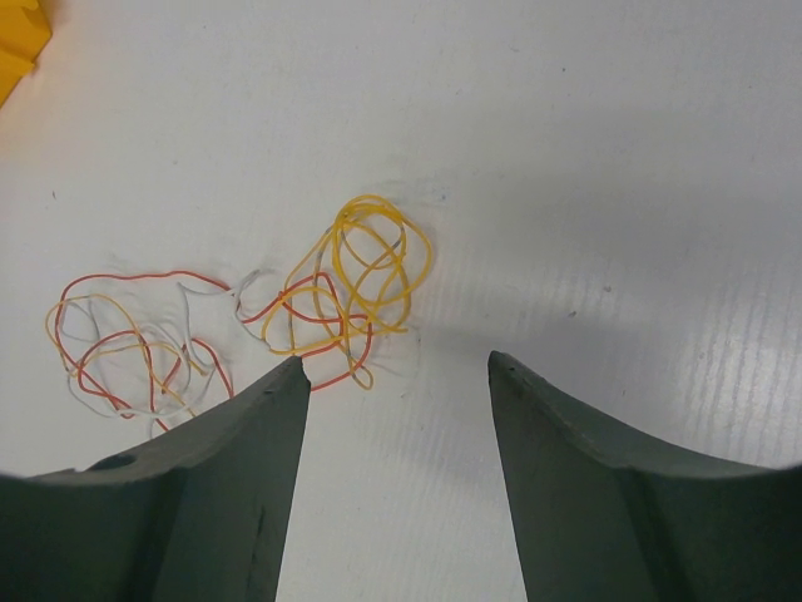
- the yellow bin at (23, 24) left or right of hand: Left.
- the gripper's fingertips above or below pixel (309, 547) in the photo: Above.
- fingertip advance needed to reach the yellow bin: 29.9 centimetres.
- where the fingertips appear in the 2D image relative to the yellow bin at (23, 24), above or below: Below.
